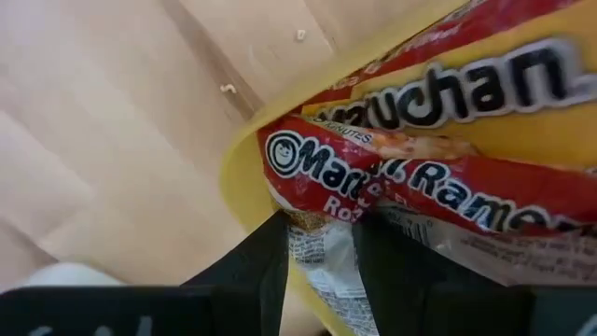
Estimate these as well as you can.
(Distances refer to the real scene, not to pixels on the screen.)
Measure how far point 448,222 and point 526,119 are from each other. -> ~3.1 cm
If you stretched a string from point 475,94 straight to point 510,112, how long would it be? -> My estimate is 0.9 cm.
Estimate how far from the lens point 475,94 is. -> 7.4 cm, roughly.
